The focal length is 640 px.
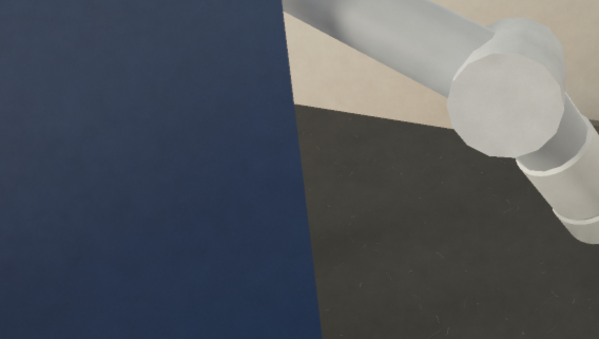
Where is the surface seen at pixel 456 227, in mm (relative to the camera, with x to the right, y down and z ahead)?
(211, 78, 845)

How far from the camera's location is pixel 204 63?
0.22 m

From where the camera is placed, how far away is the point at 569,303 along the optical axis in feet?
2.27

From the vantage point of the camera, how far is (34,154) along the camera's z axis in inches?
9.34

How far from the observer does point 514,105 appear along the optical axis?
0.43 meters

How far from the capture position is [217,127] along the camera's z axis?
236 mm

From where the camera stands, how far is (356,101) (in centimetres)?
295.3

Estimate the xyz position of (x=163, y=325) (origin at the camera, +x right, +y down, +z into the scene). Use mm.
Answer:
(-58, 67, 278)

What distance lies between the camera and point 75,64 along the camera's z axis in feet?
0.73

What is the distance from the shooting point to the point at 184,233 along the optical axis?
257 mm

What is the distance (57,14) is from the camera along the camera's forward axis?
0.702ft

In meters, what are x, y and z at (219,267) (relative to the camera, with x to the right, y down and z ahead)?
(-0.033, 0.040, 0.266)
